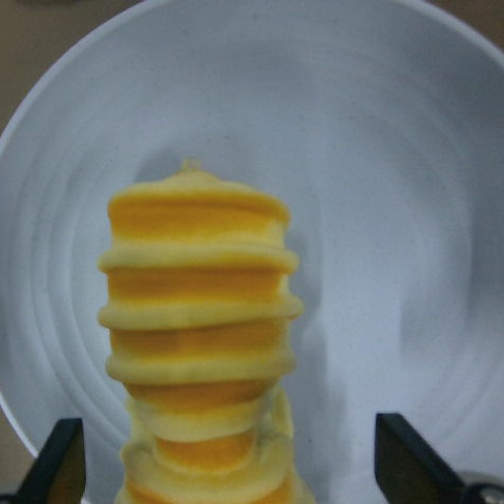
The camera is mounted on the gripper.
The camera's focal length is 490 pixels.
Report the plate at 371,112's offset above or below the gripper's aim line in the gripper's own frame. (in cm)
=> It's 10.5 cm up.
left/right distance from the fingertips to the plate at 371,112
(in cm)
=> Probably 4.9 cm to the right.
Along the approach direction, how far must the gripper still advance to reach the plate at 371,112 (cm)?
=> Estimated 1.3 cm.
